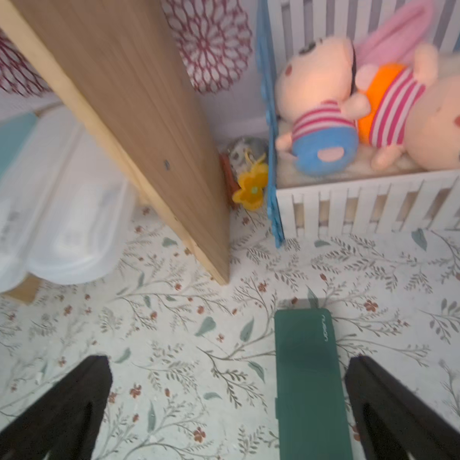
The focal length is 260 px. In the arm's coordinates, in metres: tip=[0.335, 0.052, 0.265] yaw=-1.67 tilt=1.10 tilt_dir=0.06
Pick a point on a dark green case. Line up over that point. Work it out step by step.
Dark green case: at (311, 406)
Where the gripper would land: (291, 405)
Error right in the image ≈ 0.021 m
Error up in the image ≈ -0.001 m
Image right, in the arm's axes = (cos(yaw), sin(yaw)) = (cos(-1.67), sin(-1.67)) = (-0.099, -0.995)
Image up, in the arm's axes = (-sin(yaw), cos(yaw)) = (0.995, -0.099)
Move = error right × image right + error up × image up = 0.021 × (-0.099, -0.995) + (-0.001) × (0.995, -0.099) = (-0.003, -0.021) m
Target = tip + move = (0.335, 0.052) + (-0.003, -0.021) = (0.332, 0.031) m
Length of the move = √((-0.003)² + (-0.021)²) = 0.021 m
Lined up already (within 0.02 m)? 0.021 ≥ 0.02, so no
